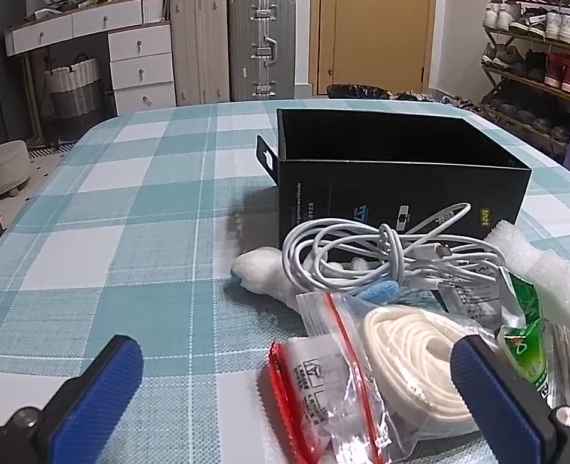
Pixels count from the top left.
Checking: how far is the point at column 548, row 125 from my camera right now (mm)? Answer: 1266 millimeters
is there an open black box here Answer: yes
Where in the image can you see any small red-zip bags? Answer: column 330, row 396
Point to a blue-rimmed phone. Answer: I can't spot any blue-rimmed phone.
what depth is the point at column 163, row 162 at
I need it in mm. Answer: 395 millimeters
